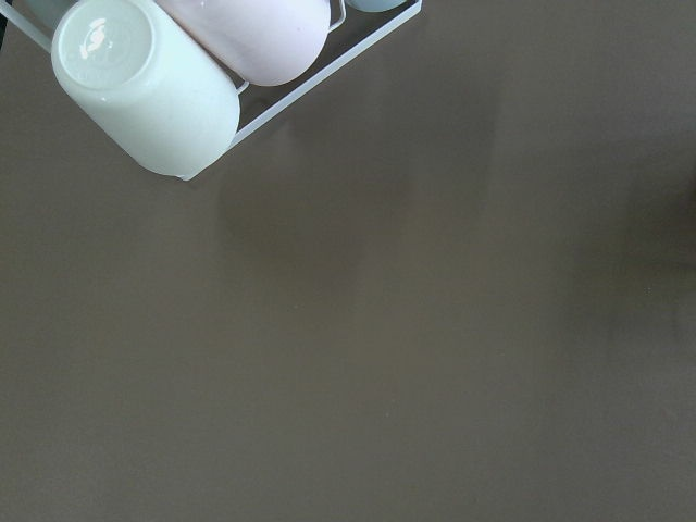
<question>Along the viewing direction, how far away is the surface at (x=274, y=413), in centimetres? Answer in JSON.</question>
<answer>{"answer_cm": 37}</answer>
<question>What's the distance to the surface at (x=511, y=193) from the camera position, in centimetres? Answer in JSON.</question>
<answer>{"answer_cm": 38}</answer>
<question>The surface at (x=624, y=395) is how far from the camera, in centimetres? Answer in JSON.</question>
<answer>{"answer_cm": 36}</answer>
